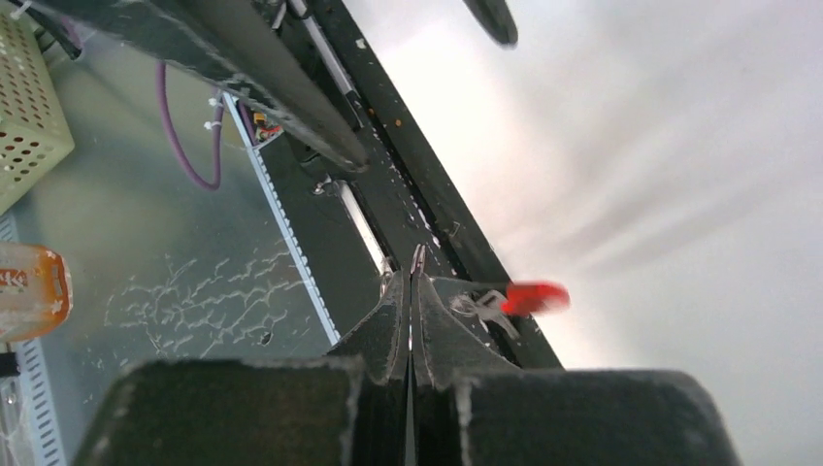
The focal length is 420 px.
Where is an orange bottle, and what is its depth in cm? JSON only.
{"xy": [35, 279], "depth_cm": 43.8}
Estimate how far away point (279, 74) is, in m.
0.111
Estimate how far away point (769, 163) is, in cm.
29.8
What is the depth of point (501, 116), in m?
0.365
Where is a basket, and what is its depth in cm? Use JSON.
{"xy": [35, 136], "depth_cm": 47.2}
